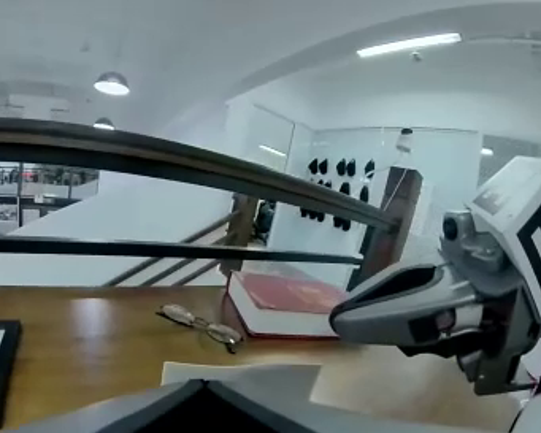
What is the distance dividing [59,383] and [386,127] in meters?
4.045

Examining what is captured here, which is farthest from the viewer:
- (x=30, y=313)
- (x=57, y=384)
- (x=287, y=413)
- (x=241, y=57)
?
(x=241, y=57)

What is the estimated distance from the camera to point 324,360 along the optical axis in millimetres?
326

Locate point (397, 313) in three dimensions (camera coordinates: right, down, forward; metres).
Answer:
(0.088, 0.060, 0.153)

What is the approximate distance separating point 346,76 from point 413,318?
3930mm

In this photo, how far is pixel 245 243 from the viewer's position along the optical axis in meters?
2.412

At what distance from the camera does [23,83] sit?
2722mm

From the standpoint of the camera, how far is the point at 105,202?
1.630m

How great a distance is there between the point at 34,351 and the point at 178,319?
195mm

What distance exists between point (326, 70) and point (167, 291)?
374.5cm

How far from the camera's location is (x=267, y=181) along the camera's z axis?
620 mm

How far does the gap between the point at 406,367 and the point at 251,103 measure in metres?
3.570

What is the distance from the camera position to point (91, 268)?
1.466 meters

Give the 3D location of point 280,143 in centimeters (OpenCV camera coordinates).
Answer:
(17.7, -118.7, 403.1)

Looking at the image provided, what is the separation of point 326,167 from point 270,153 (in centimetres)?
91.5

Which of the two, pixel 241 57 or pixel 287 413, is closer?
pixel 287 413

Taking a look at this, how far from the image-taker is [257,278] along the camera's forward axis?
47.4 cm

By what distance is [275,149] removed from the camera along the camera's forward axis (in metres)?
4.001

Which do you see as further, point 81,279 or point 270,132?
point 270,132

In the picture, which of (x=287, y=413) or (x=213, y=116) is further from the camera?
(x=213, y=116)

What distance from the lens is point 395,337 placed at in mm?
151

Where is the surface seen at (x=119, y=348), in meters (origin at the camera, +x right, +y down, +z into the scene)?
(-0.170, 0.151, 0.210)

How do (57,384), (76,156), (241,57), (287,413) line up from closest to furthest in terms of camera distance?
1. (287,413)
2. (57,384)
3. (76,156)
4. (241,57)
